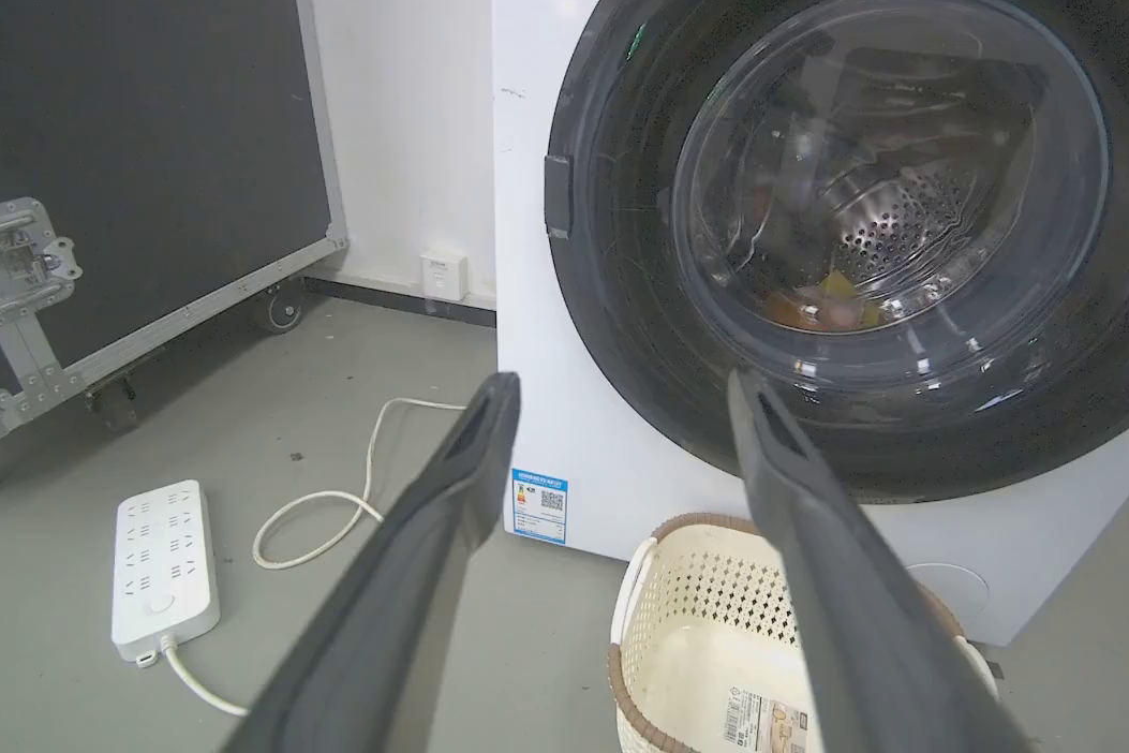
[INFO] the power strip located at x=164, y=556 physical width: 109mm
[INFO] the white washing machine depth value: 409mm
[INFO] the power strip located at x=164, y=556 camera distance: 599mm
